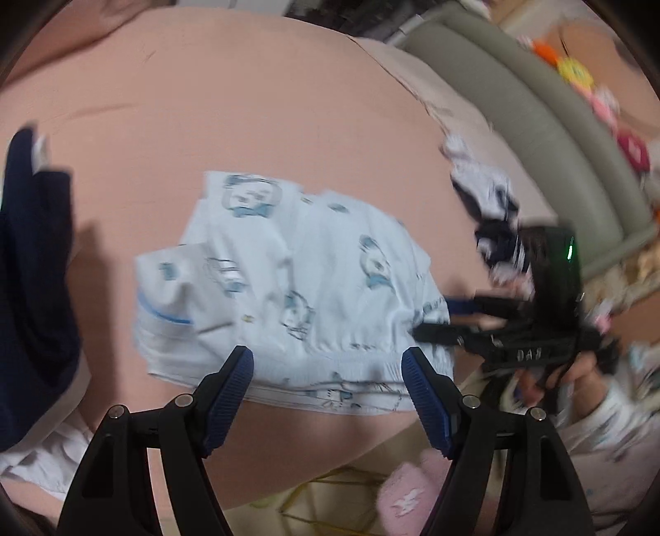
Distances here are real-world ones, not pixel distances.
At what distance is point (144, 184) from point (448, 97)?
101.7 cm

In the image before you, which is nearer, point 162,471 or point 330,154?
point 162,471

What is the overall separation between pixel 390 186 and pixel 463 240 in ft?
0.497

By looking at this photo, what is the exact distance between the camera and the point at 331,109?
13.63 inches

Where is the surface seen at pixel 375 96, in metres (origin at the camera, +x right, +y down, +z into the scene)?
(0.110, -0.426, 0.456)

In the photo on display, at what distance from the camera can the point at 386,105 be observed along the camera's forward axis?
18.14 inches

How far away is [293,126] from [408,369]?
317 millimetres

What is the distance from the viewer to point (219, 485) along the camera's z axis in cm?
13.0

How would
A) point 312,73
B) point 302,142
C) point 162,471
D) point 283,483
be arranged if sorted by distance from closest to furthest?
point 162,471
point 283,483
point 302,142
point 312,73

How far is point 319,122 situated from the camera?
12.46 inches

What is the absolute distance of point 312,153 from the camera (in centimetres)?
28.4

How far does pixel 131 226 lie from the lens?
160 mm

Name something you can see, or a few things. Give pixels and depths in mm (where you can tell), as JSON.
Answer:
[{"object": "pink bed", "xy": [247, 123], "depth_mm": 252}, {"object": "pale blue printed garment", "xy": [297, 288]}]

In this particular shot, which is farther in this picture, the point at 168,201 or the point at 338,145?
the point at 338,145

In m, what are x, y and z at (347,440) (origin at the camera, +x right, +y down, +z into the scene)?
(0.018, 0.131, 0.183)

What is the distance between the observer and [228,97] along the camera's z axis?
0.253 m

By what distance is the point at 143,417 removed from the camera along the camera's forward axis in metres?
0.061

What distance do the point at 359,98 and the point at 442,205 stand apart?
0.279m
